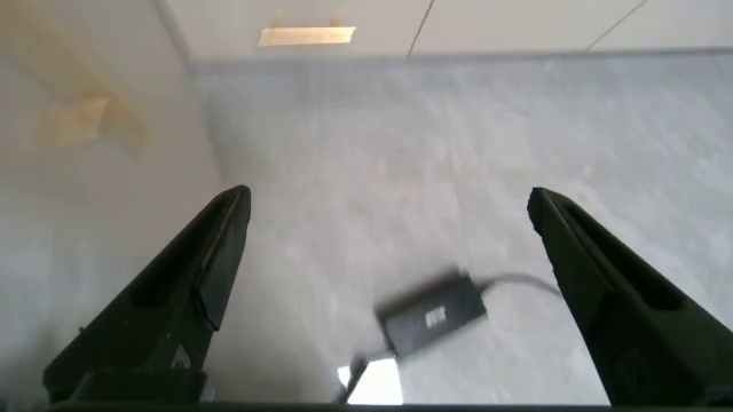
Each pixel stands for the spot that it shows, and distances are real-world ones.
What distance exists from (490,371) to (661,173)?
0.696 m

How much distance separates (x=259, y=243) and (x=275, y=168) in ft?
0.527

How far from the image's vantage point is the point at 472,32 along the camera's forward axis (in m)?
0.777

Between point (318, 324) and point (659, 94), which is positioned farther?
point (659, 94)

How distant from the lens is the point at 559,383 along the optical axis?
74.4 cm

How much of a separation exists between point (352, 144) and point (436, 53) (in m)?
0.280

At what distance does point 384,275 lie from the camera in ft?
2.452

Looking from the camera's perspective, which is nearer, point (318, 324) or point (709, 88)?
point (318, 324)

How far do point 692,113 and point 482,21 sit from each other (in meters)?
0.702

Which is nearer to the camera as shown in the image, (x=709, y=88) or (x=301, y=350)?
(x=301, y=350)

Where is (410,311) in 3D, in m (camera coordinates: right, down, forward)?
(0.089, 0.207, 0.716)

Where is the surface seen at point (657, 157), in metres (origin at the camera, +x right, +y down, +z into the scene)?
(0.768, -0.123, 0.962)

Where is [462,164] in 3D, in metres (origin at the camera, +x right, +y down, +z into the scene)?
(0.227, -0.094, 0.865)

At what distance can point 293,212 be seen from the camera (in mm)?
767

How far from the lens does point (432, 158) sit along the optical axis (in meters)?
0.856

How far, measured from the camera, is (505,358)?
74.0 cm

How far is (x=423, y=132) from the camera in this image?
0.870 meters

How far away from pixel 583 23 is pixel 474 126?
0.314 metres

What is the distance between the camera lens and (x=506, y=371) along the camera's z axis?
0.733 meters

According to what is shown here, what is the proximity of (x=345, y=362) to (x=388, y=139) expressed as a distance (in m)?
0.480

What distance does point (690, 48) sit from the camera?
1.006 meters
